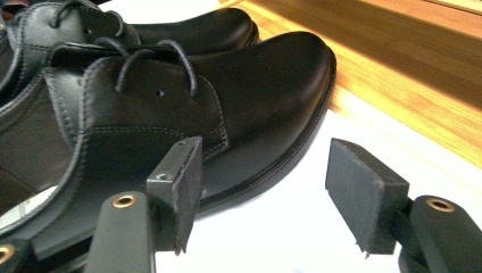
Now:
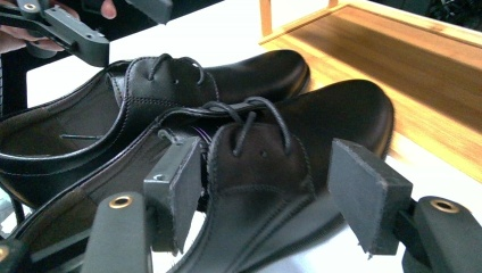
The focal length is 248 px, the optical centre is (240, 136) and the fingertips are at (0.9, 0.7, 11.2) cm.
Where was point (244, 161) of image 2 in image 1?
[130, 98]
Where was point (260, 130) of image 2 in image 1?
[156, 68]
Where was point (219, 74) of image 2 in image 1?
[146, 29]
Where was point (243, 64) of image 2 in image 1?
[180, 22]
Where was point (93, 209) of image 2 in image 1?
out of view
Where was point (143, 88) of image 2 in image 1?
[44, 35]
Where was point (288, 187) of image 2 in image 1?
[193, 132]
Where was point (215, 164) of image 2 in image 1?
[87, 97]
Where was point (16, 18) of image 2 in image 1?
out of view
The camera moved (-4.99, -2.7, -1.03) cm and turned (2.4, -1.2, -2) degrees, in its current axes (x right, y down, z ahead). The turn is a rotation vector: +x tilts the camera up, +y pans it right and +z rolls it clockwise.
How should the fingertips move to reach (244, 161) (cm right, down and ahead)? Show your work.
In image 1: (130, 98)
Lens distortion: small
Without the rotation = (130, 98) rotated by (-2.4, 1.2, 2) degrees = (138, 105)
Shift in x = 138 − 244 = -106 px
Pixels from centre = 138 − 240 = -102 px
Depth = (focal length × move right − pixels from centre × move ahead) / shift = (248 × (-4.99) − (-102) × (-1.03)) / (-106) = (-1237.52 − 105.06) / (-106) = -1342.58 / (-106) = 12.7 cm
Right of the camera = (x − centre x) × depth / focal length = (244 − 240) × 12.7 / 248 = 0.2 cm
Down from the camera = (y − centre y) × depth / focal length = (161 − 136) × 12.7 / 248 = 1.3 cm
From the fingertips = (right, down, depth) − fingertips = (0.2, 1.3, 12.7) − (0.9, 0.7, 11.2) = (-0.7, 0.6, 1.5) cm
Between the fingers? maybe
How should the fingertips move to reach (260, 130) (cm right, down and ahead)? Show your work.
In image 1: (156, 68)
Lens distortion: small
Without the rotation = (156, 68) rotated by (-2.4, 1.2, 2) degrees = (165, 77)
Shift in x = 165 − 260 = -95 px
Pixels from centre = 165 − 240 = -75 px
Depth = (focal length × move right − pixels from centre × move ahead) / shift = (248 × (-4.99) − (-75) × (-1.03)) / (-95) = (-1237.52 − 77.25) / (-95) = -1314.77 / (-95) = 13.8 cm
Right of the camera = (x − centre x) × depth / focal length = (260 − 240) × 13.8 / 248 = 1.1 cm
Down from the camera = (y − centre y) × depth / focal length = (130 − 136) × 13.8 / 248 = -0.3 cm
From the fingertips = (right, down, depth) − fingertips = (1.1, -0.3, 13.8) − (0.9, 0.7, 11.2) = (0.2, -1.0, 2.6) cm
Between the fingers? no
